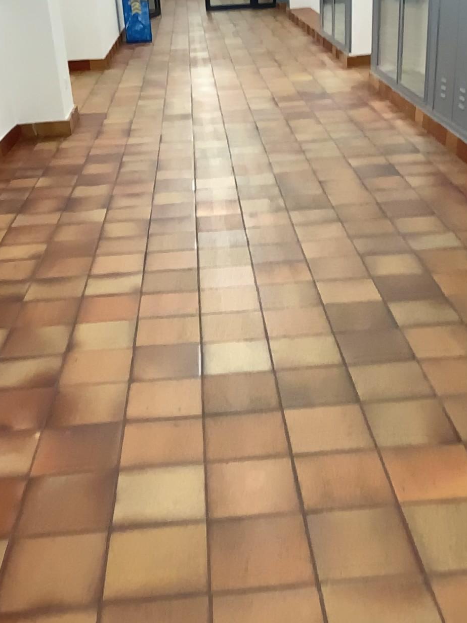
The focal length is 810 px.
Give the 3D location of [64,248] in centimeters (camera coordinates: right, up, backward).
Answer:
(-83, 31, -402)

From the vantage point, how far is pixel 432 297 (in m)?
3.28

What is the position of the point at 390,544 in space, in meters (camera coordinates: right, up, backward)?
(0.38, -0.57, -1.96)

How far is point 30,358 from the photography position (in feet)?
9.70

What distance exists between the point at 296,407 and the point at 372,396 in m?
0.25

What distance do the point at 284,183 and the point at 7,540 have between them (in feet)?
10.5

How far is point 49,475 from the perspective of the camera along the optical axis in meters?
2.29

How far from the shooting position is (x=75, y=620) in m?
1.79

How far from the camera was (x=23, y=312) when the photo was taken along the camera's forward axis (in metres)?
3.33

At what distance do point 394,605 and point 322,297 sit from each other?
1697 millimetres

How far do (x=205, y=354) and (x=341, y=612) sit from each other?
4.24 feet

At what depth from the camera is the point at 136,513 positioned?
2115 millimetres

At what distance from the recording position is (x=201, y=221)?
427 cm

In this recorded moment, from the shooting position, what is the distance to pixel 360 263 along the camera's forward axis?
3.65 m

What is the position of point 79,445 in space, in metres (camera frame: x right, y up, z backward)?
(-0.46, -0.40, -2.43)

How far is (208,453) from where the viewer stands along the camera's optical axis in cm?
236
